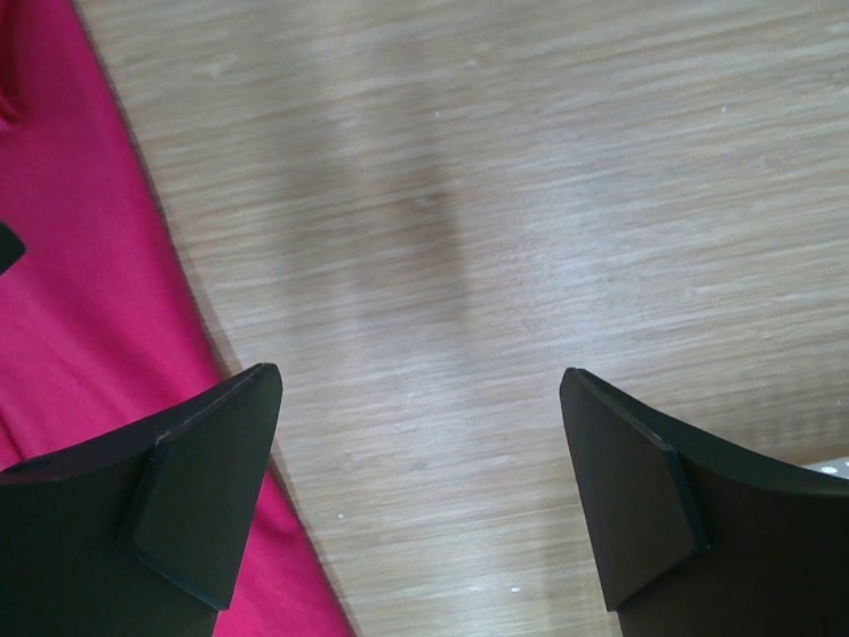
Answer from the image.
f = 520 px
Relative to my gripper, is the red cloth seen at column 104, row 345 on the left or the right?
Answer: left
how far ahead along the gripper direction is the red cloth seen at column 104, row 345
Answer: 58 mm
